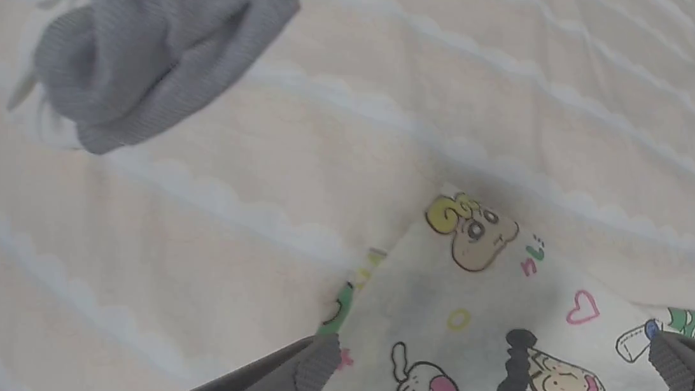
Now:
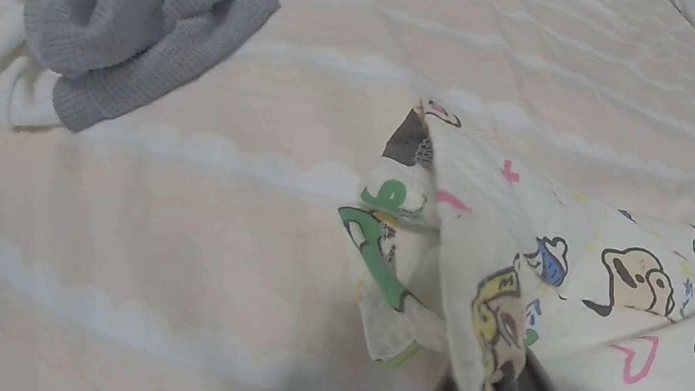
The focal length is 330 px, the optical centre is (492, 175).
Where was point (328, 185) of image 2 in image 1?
[314, 245]
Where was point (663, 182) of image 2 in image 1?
[665, 256]
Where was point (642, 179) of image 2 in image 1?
[642, 252]
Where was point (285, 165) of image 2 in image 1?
[279, 220]
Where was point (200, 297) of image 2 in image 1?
[208, 328]
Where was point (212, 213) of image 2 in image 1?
[217, 259]
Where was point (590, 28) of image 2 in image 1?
[653, 43]
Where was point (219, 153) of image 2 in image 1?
[224, 200]
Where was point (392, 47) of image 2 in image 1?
[406, 78]
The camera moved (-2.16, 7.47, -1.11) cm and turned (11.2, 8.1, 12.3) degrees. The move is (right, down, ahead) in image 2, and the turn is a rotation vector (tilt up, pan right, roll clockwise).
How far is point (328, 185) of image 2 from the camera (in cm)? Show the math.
Match in image 1: (314, 245)
Lens distortion: too large to triangulate
Depth ≈ 13.3 cm
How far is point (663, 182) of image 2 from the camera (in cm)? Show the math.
Match in image 1: (665, 256)
Lens distortion: too large to triangulate
Depth ≈ 24.4 cm
